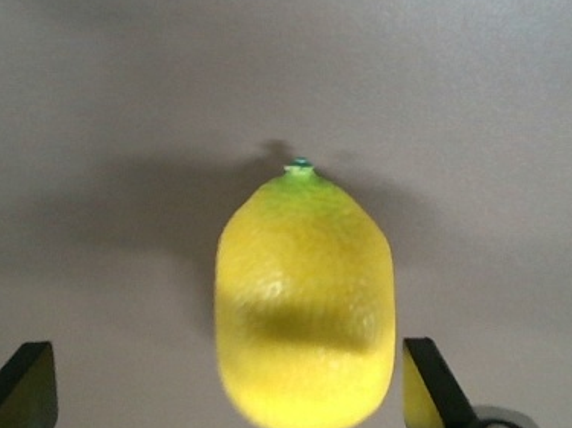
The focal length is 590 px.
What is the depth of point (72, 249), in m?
0.225
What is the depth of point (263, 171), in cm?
21.0
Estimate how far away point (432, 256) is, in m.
0.216
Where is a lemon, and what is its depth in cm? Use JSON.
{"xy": [304, 270], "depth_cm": 16.2}
